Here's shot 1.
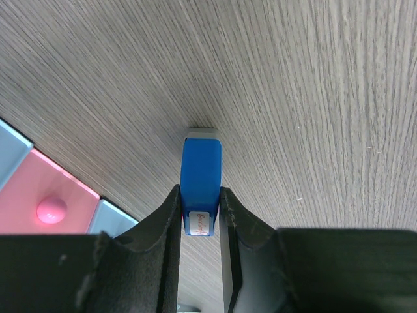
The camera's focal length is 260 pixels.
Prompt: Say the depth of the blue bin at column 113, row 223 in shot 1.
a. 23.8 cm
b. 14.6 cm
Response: a.

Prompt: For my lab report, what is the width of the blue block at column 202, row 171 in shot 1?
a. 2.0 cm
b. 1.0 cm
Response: a.

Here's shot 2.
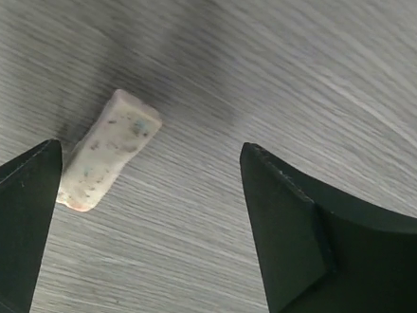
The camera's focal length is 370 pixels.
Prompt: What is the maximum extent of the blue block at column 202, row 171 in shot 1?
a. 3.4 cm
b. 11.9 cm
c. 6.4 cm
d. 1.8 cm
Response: c.

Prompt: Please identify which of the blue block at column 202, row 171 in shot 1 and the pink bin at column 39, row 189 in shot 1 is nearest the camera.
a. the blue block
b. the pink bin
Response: a.

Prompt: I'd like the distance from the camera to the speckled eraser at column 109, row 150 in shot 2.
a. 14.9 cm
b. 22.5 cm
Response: a.

